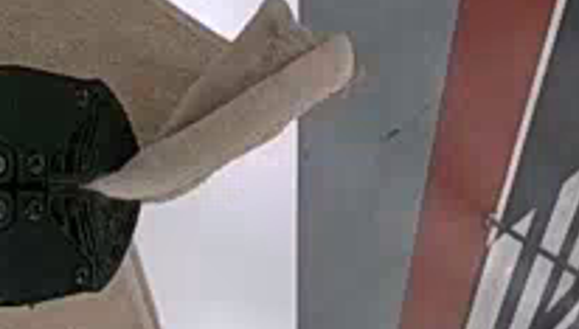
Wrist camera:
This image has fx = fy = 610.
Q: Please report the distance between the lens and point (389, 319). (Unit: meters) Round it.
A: 3.15 meters or so.
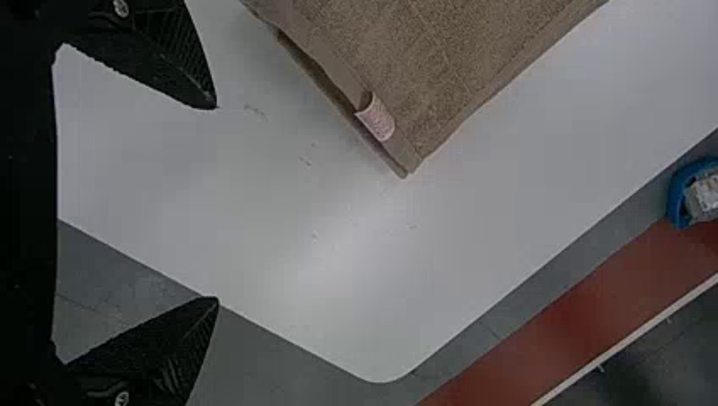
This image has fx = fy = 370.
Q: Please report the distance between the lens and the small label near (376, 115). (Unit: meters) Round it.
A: 0.22 meters or so.
